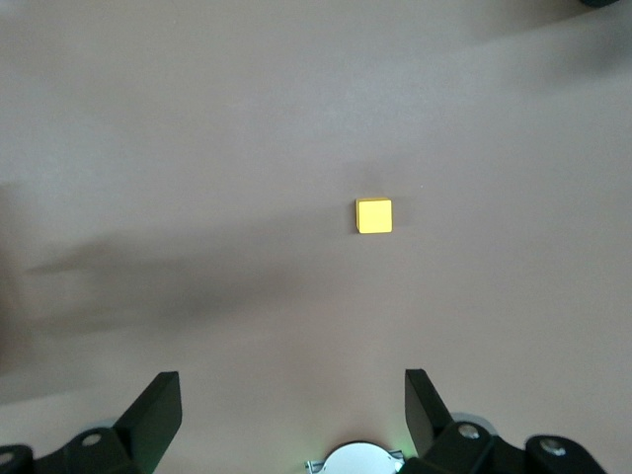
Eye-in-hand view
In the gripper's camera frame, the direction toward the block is up.
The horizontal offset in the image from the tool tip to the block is 10 cm to the right.
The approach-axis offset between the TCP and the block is 43 cm.
